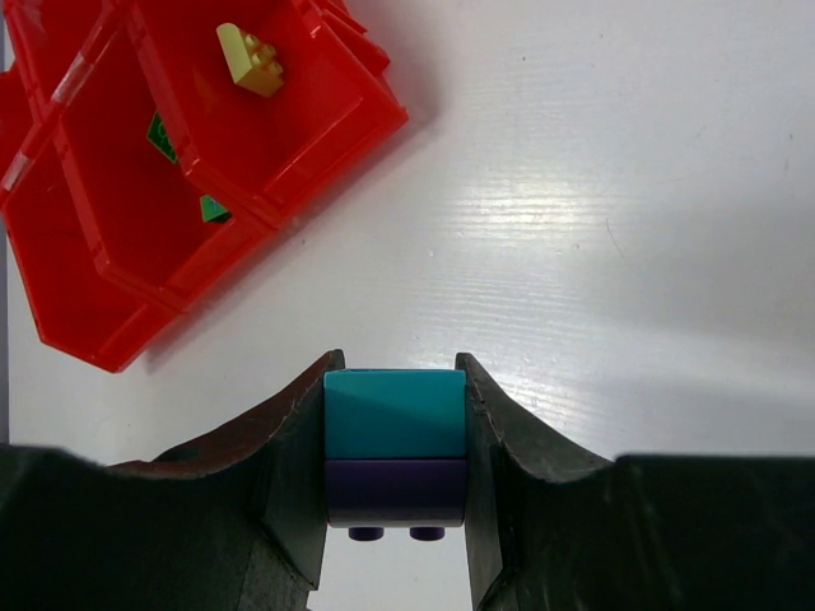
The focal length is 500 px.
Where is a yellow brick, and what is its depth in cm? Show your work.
Location: (256, 70)
Opposite edges: (228, 66), (273, 50)
Apparent size = √((273 - 228)² + (66 - 50)²) = 48 px
True size ≈ 3.4 cm
Depth = focal length × true size / apparent size = 500 × 3.4 / 48 = 35.4 cm
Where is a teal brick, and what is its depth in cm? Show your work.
Location: (383, 413)
Opposite edges: (394, 371), (394, 457)
Apparent size = 457 - 371 = 86 px
True size ≈ 1.9 cm
Depth = focal length × true size / apparent size = 500 × 1.9 / 86 = 11.0 cm
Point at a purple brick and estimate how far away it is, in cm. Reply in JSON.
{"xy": [369, 493], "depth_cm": 11.1}
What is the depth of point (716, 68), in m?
0.229
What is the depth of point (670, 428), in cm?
24.7
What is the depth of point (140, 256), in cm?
37.6
